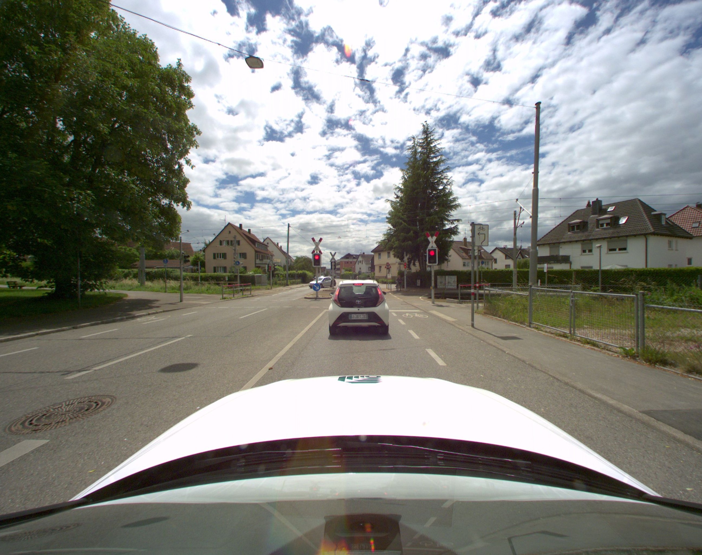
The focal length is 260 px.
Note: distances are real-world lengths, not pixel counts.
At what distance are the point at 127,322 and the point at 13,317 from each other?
4.14m

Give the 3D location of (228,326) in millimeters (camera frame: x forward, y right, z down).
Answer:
(8522, -4128, 1614)

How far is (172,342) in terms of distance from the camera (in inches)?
246

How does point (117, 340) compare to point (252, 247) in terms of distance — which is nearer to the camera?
point (117, 340)

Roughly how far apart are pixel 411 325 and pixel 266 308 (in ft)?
26.2

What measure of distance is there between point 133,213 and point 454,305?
16184mm

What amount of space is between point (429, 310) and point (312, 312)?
5.30 metres

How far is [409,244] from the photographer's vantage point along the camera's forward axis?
28028 millimetres

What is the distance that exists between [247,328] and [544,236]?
143 feet

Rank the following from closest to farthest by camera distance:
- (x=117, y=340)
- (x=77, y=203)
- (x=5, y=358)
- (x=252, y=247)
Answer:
1. (x=5, y=358)
2. (x=117, y=340)
3. (x=77, y=203)
4. (x=252, y=247)

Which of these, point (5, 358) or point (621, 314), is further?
point (621, 314)

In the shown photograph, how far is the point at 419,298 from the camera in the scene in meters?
20.8

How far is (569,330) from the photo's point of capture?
6.07m

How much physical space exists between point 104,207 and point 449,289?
1034 inches

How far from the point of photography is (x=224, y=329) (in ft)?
25.9

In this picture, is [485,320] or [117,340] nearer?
[117,340]

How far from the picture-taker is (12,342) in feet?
22.5

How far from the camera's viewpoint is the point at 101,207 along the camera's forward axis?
10.5 m

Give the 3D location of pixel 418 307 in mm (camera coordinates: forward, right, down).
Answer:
(13306, 3175, 1585)

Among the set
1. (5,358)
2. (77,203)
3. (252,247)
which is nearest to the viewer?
(5,358)

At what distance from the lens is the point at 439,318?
385 inches

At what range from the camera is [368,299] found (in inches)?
271

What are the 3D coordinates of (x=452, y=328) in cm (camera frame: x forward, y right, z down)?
(776, 285, 152)
